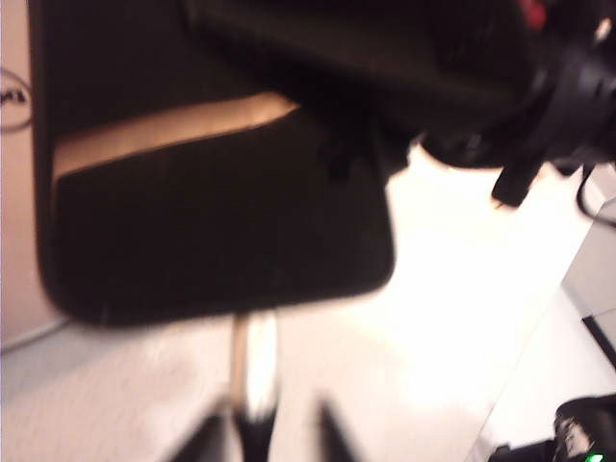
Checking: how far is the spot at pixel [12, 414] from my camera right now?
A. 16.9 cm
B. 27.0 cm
A

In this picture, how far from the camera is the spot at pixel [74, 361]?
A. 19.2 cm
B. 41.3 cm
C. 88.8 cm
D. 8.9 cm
A

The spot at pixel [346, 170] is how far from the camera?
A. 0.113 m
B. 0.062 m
A

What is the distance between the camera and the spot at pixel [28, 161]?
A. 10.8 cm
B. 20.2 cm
B

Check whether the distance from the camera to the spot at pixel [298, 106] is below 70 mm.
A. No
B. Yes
A

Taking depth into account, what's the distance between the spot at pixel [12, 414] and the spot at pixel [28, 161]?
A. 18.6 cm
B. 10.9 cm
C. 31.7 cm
B

